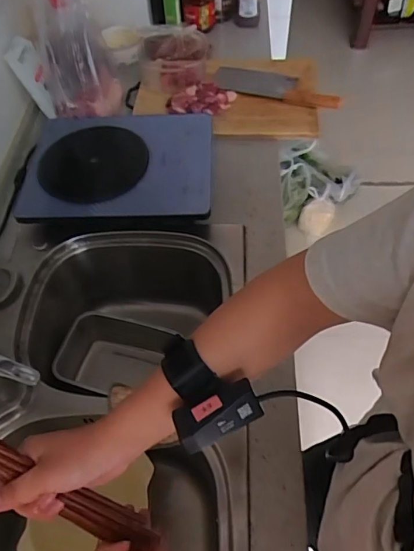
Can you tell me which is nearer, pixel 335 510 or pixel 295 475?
pixel 335 510

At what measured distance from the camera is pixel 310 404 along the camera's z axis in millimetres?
1198

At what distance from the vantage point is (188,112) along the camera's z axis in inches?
36.27

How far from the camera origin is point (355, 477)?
1.467 ft

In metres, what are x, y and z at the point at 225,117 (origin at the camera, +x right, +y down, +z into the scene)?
(0.037, -0.326, 0.928)

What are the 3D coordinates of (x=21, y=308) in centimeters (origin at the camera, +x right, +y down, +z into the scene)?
(-29.9, 5.3, 70.8)

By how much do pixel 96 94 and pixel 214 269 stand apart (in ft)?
1.44

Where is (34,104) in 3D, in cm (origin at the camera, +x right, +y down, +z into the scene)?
(-36.6, -36.2, 93.8)

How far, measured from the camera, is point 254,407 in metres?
0.35

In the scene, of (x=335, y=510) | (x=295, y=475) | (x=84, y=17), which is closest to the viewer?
(x=335, y=510)

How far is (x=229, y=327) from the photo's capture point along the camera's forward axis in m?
0.37

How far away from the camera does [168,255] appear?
0.80 metres

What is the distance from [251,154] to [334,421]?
2.436 ft

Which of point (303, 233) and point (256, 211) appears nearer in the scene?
point (256, 211)

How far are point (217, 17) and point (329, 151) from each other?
2.206 ft

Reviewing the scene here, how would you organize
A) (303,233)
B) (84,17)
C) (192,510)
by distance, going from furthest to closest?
(303,233), (84,17), (192,510)

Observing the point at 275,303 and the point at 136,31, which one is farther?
the point at 136,31

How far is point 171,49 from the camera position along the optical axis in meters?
1.08

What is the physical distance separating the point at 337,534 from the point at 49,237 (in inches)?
24.96

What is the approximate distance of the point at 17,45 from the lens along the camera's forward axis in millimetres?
874

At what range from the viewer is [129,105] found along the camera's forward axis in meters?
1.01

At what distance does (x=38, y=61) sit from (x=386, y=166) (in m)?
1.35

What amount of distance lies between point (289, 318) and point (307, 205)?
4.354 ft
